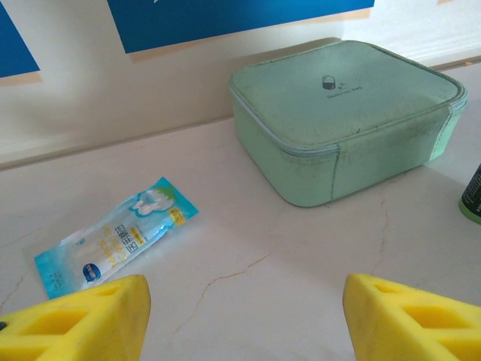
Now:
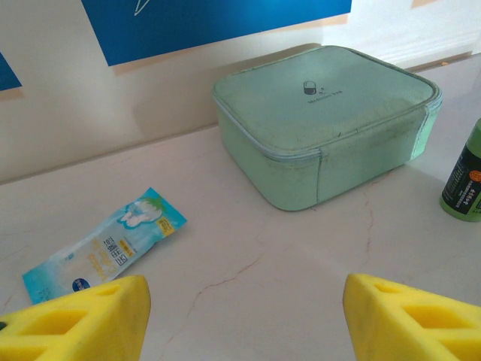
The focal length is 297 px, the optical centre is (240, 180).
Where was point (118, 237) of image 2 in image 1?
[129, 224]
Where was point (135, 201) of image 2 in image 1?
[147, 190]
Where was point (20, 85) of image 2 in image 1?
[38, 69]
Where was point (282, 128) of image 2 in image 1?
[300, 122]
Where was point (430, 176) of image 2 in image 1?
[449, 178]
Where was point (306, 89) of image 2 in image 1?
[324, 84]
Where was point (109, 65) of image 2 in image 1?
[126, 52]
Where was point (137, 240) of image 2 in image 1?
[148, 228]
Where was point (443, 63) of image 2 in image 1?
[467, 63]
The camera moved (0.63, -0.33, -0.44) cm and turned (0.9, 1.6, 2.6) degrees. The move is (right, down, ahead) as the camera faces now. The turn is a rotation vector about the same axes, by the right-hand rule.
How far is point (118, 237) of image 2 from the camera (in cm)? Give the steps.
Match in image 1: (129, 224)
Lens distortion: small
With the camera's turn undone = (129, 224) rotated by (-0.9, -1.6, -2.6) degrees = (121, 235)
Parallax in x = 121 − 118 = 3 px, too small to triangulate
Estimated depth ≈ 34.0 cm
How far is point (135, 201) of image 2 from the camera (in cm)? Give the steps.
Match in image 1: (147, 190)
Lens distortion: small
With the camera's turn undone = (147, 190) rotated by (-0.9, -1.6, -2.6) degrees = (138, 199)
Parallax in x = 138 − 135 = 3 px, too small to triangulate
Estimated depth ≈ 38.7 cm
